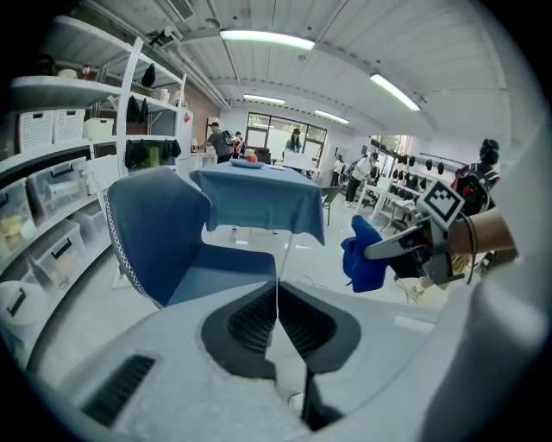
(1) Where along the depth axis is the chair at x=165, y=234, counting from the camera? Answer in a sentence.
Solution: It's 342mm away.
(2) Tell me the distance between the camera and the surface at x=164, y=252. Answer in a sentence.
Solution: It's about 331mm away.
(3) What's the range from the camera to the cloth at x=360, y=257? Answer in a sentence.
Solution: It's about 203mm away.
(4) does the surface at x=185, y=249 exceed 200mm in distance from the camera
Write 1 for yes and 0 for no.
Solution: 1
(5) Looking at this photo, what's the depth of the surface at x=325, y=274? Tell me briefly.
Solution: Close to 1108mm.
(6) From the camera's point of view, is the surface at x=327, y=284 or the surface at x=351, y=271 farther away? Answer in a sentence.
Solution: That's the surface at x=327, y=284.
(7) Range to the surface at x=364, y=228? Tell me briefly.
Solution: Close to 205mm.
(8) how far away is the surface at x=200, y=138 from the camera in this shot
Answer in a sentence.
Solution: It's roughly 3111mm from the lens.
